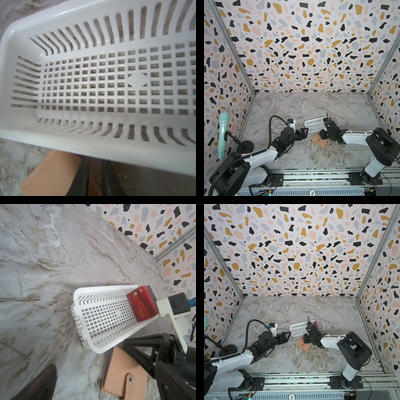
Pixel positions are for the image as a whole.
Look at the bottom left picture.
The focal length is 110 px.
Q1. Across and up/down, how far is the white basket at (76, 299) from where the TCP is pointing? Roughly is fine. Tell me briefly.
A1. 5 cm to the left and 2 cm up should do it.

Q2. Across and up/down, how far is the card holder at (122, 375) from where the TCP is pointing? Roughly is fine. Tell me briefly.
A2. 3 cm to the right and 11 cm down should do it.

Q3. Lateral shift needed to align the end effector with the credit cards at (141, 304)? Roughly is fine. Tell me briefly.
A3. Probably 10 cm to the right.

